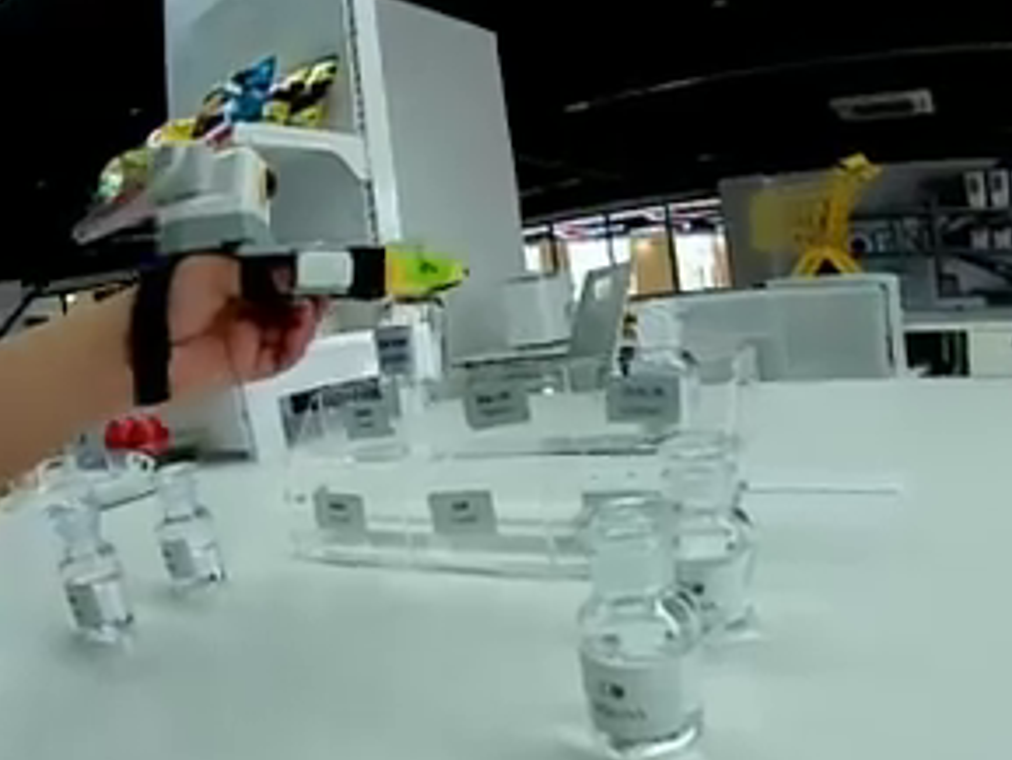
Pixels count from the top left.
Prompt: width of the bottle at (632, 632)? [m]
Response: Best guess: 0.039 metres.

